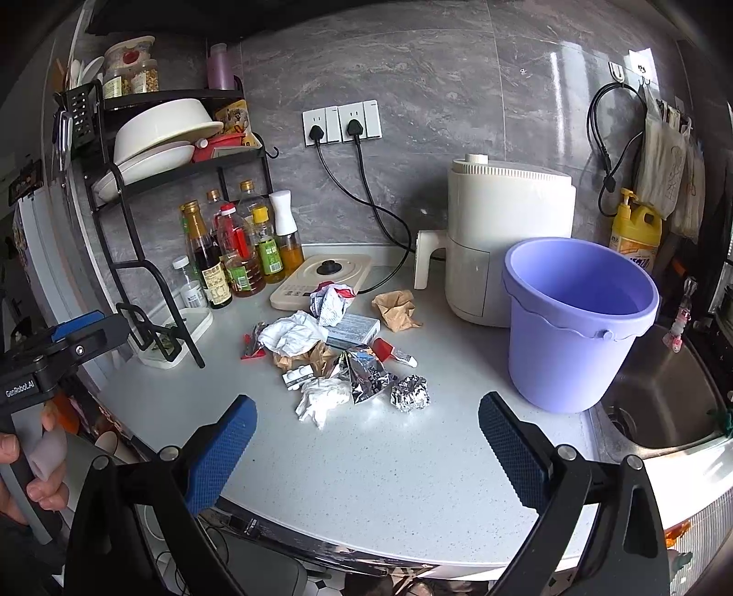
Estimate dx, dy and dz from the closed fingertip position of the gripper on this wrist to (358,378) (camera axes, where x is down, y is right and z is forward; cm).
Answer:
(4.1, -1.1, 20.4)

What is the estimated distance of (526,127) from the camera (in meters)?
0.41

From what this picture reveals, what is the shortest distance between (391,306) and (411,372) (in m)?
0.16

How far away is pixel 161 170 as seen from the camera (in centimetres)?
31.6

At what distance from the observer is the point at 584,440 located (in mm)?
236

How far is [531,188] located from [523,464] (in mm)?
352

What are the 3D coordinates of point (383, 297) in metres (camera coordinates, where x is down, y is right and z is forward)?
(-0.030, 0.030, 0.497)

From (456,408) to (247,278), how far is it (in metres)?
0.51

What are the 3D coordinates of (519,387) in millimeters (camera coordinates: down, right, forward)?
(92, 194, 311)

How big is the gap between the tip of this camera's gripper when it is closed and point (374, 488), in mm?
184

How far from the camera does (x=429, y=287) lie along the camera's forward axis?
1.852 ft

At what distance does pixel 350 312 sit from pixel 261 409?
24.5 centimetres

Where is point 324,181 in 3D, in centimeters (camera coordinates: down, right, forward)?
(-31.1, -9.8, 60.3)

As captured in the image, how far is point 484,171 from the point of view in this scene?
0.31m

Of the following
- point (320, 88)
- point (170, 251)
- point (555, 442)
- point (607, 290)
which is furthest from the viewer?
point (170, 251)

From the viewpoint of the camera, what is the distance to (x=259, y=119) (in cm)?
53.7

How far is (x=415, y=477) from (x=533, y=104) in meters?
0.67

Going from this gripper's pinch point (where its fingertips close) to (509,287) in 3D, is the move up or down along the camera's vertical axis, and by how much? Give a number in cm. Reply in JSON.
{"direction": "up", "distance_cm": 6.4}

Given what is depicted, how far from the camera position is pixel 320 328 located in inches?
16.76

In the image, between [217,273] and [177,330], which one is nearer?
[177,330]

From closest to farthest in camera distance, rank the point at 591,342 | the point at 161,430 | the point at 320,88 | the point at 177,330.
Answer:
1. the point at 591,342
2. the point at 161,430
3. the point at 177,330
4. the point at 320,88

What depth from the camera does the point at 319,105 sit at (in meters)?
0.49

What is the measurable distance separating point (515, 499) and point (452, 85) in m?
0.68

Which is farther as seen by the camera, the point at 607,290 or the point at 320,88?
the point at 320,88

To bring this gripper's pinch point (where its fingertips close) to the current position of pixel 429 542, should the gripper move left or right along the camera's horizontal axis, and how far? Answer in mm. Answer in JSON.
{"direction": "right", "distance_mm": 57}

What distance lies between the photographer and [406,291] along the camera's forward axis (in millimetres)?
511

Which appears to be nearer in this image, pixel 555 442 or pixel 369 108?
pixel 555 442
